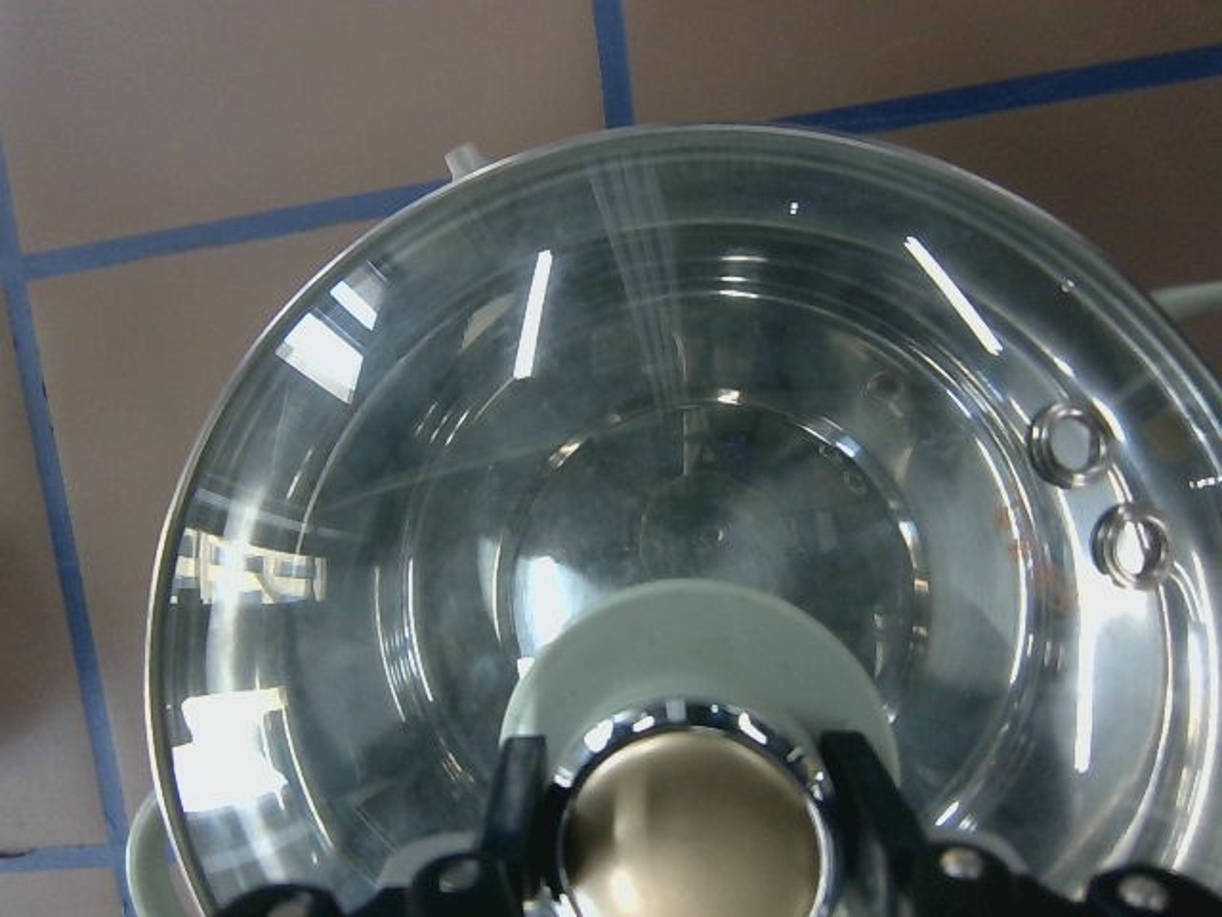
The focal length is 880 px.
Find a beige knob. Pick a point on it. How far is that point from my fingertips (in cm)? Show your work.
Where the fingertips would meet: pixel (682, 784), depth ≈ 16.0 cm
Beige knob: pixel (690, 826), depth ≈ 13.0 cm
Forward = object depth - fingertip depth = 13.0 - 16.0 = -3.0 cm
Right of the fingertips ≈ -0.1 cm
Down from the fingertips ≈ -0.5 cm
Straight-line distance = sqrt(forward^2 + right^2 + down^2) = sqrt((-3.0)^2 + (-0.1)^2 + (-0.5)^2) = 3.0 cm
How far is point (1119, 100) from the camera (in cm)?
29.1
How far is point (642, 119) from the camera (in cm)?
31.0
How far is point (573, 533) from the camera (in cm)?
27.3
